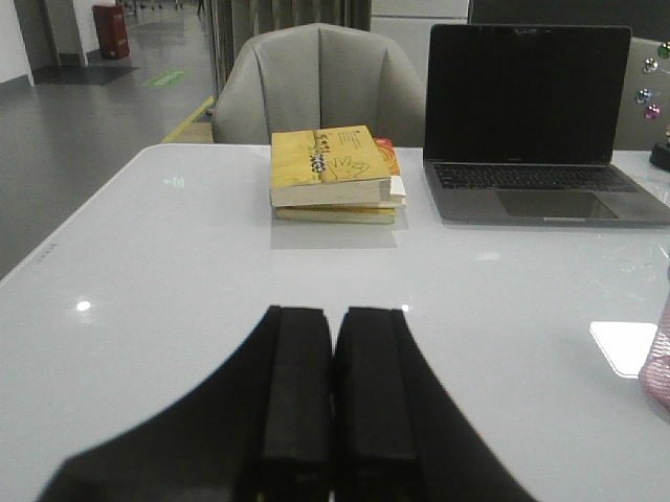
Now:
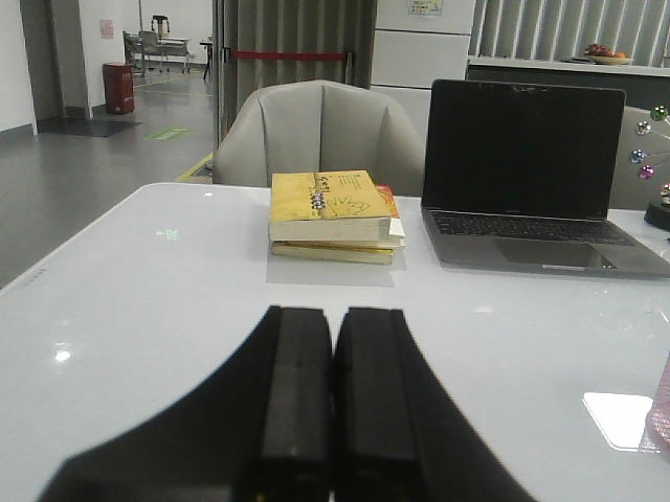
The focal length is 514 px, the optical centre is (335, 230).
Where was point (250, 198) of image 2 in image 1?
[251, 156]
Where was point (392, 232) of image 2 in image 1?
[392, 192]
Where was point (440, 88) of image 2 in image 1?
[439, 33]
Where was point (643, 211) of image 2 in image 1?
[648, 152]
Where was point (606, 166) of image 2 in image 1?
[612, 109]
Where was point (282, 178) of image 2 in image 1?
[281, 138]
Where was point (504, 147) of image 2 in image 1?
[506, 94]
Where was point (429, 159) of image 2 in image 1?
[430, 109]
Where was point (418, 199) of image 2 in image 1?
[420, 150]
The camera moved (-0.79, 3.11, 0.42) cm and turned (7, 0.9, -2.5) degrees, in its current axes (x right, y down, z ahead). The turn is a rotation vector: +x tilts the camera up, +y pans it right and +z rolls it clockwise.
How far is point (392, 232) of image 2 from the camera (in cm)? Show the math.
In image 1: (392, 192)
Lens distortion: small
Without the rotation = (392, 192) rotated by (-7, -0.9, 2.5) degrees = (384, 257)
Parallax in y = 257 - 232 = 25 px
Pixels from centre = 257 - 230 = 27 px
Depth = (focal length * move down - pixels from centre * move ahead) / parallax = (514 * 3.11 - 27 * 0.42) / 25 = (1598.54 - 11.34) / 25 = 1587.2 / 25 = 63.5 cm
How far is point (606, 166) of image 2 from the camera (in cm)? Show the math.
In image 1: (612, 109)
Lens distortion: small
Without the rotation = (612, 109) rotated by (-7, -0.9, 2.5) degrees = (600, 186)
Parallax in y = 186 - 166 = 20 px
Pixels from centre = 186 - 230 = -44 px
Depth = (focal length * move down - pixels from centre * move ahead) / parallax = (514 * 3.11 - (-44) * 0.42) / 20 = (1598.54 - (-18.48)) / 20 = 1617.02 / 20 = 80.9 cm
